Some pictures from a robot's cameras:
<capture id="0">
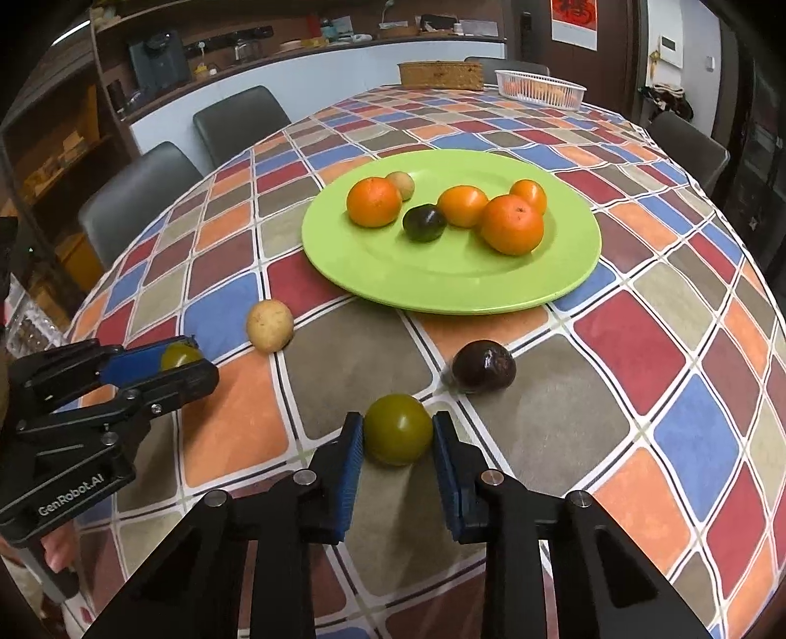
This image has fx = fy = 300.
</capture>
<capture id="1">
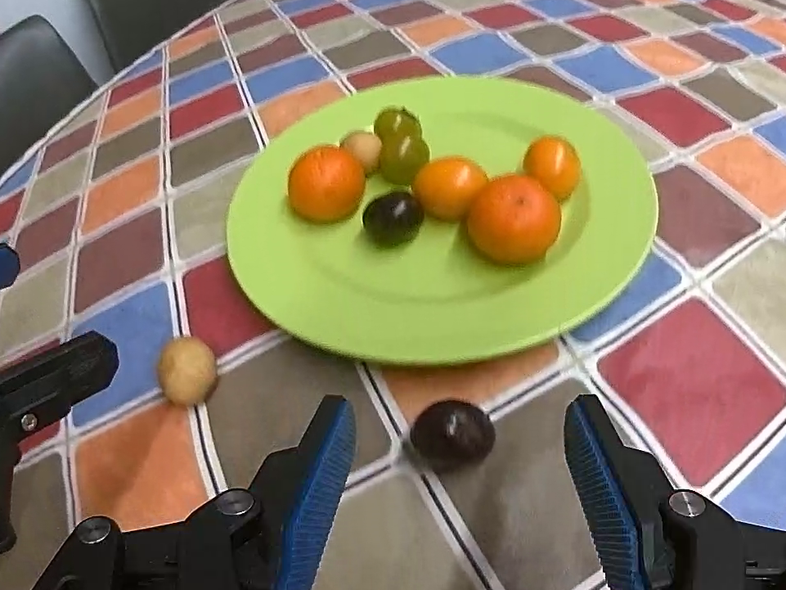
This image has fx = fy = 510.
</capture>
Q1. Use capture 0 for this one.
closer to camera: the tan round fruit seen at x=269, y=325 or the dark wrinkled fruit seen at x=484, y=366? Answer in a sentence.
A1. The dark wrinkled fruit is nearer.

